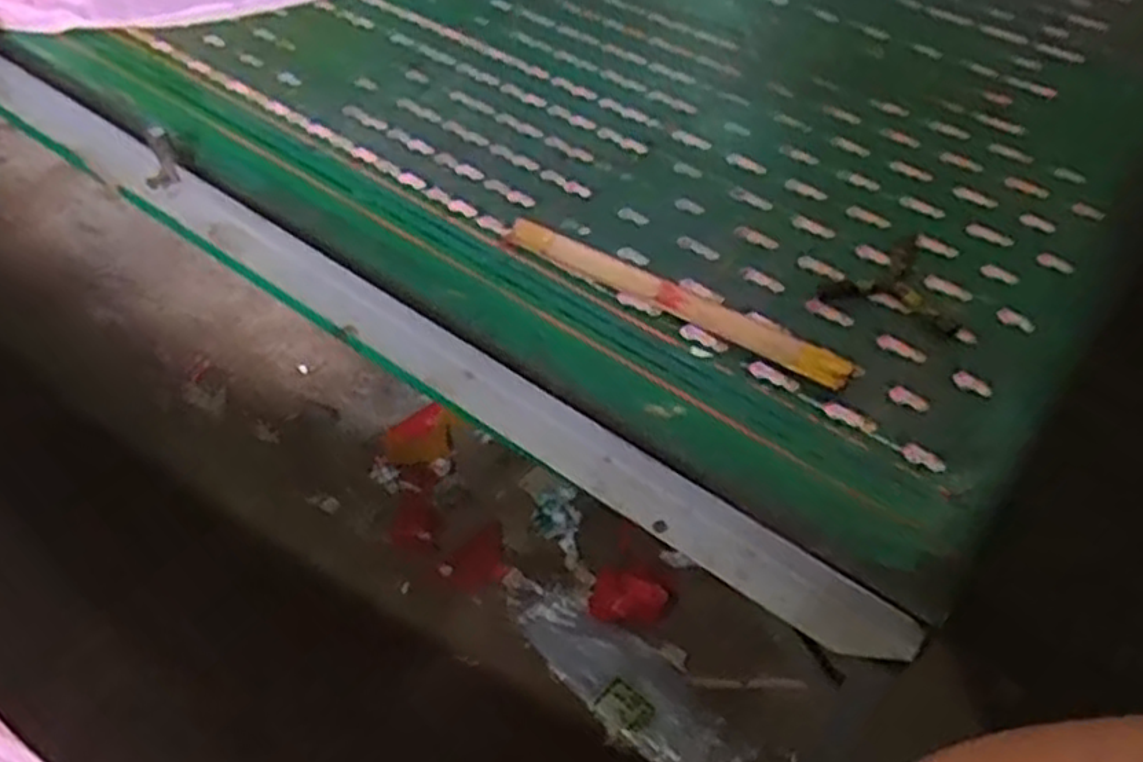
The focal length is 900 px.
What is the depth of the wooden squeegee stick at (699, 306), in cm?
86.8
